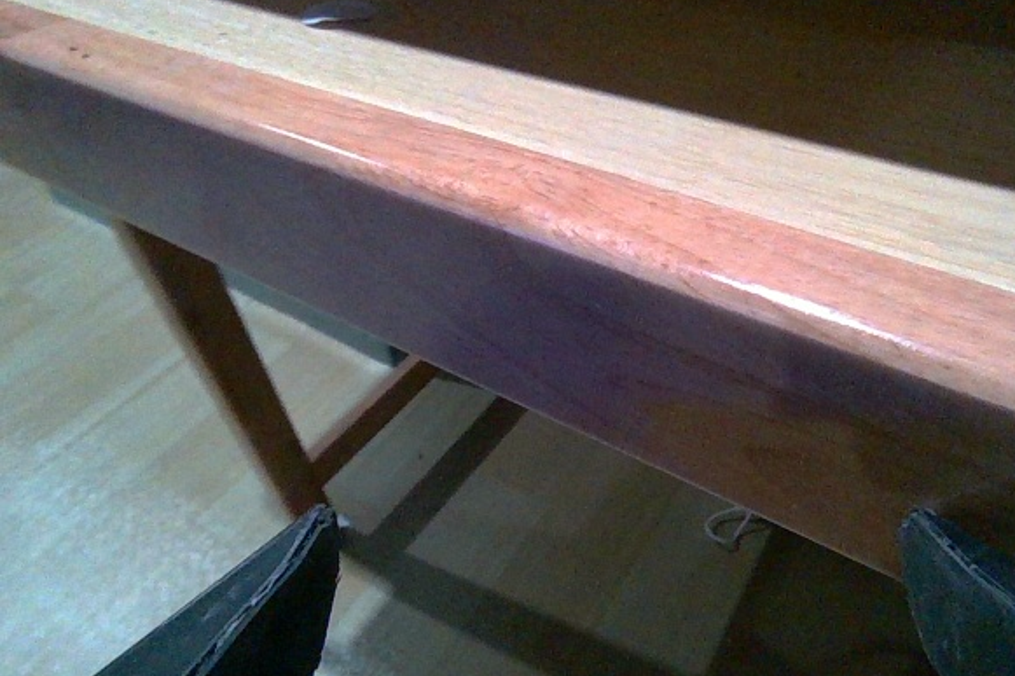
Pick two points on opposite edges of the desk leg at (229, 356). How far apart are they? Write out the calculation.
Real span ~ 5.1 cm
Endpoints: (201, 373), (251, 344)
Apparent span = sqrt((251 - 201)**2 + (373 - 344)**2) = 58 px
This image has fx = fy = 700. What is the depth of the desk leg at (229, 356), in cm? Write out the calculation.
Distance = focal length * real span / apparent span = 700 * 5.1 / 58 = 61.6 cm
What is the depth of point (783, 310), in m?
0.095
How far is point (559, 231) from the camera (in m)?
0.109
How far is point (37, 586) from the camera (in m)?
0.823
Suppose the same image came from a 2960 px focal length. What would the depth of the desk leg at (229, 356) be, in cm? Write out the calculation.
Distance = focal length * real span / apparent span = 2960 * 5.1 / 58 = 260.3 cm
